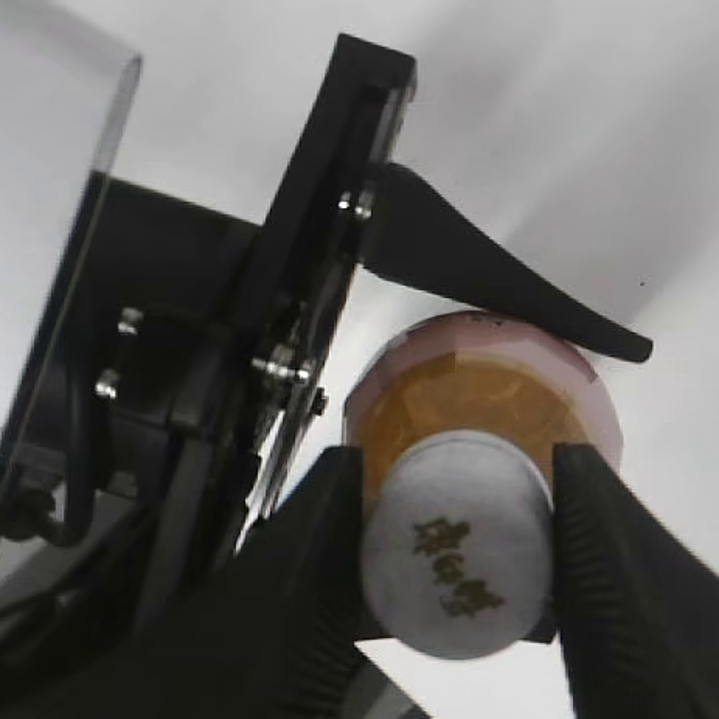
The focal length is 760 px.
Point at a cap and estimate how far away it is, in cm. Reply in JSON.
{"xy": [455, 550], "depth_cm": 10.7}
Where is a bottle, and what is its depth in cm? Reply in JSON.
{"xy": [461, 407], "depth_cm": 14.9}
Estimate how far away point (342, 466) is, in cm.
10.7
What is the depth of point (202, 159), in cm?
33.3
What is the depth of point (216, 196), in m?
0.33
